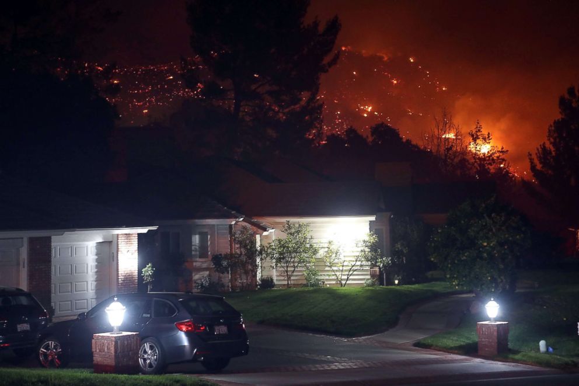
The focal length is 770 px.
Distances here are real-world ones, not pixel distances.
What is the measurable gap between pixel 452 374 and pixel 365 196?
2297cm

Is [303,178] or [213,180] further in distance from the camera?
[303,178]

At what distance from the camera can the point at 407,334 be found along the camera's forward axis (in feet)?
71.2

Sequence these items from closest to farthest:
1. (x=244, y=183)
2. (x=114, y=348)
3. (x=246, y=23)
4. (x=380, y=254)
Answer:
(x=114, y=348)
(x=380, y=254)
(x=244, y=183)
(x=246, y=23)

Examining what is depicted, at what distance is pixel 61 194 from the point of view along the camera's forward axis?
89.1 feet

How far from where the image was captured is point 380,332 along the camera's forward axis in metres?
22.1

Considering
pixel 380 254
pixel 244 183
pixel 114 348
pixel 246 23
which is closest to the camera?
pixel 114 348

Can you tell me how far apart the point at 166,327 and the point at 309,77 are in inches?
1761

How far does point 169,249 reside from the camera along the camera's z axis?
33719 millimetres

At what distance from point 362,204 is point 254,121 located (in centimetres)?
2319

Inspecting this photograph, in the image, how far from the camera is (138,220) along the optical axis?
27.2 metres

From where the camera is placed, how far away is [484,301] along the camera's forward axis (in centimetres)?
2358

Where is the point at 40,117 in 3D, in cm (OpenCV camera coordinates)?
(-1242, -376, 3822)

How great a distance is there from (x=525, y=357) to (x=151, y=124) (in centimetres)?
5702

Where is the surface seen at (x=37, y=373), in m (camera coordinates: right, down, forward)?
(-4.08, 2.92, 12.41)

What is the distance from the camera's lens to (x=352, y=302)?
26281 millimetres

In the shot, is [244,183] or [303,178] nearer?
[244,183]

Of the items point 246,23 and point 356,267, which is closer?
point 356,267

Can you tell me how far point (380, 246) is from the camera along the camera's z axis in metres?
37.1

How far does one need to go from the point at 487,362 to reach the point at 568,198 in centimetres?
4887

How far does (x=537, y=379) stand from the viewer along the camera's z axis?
15156 mm

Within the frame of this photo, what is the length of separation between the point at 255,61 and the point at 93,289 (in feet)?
106

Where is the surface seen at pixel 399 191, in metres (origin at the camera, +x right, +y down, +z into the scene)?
(7.13, -0.11, 49.62)
